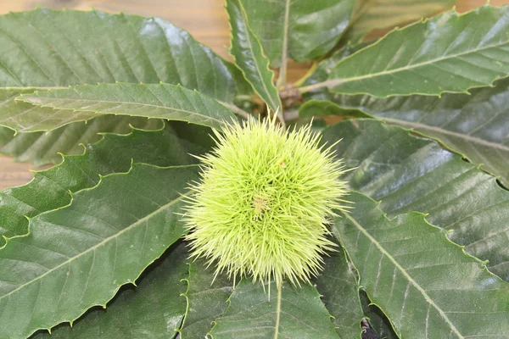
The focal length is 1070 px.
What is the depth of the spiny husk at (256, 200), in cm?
40.4
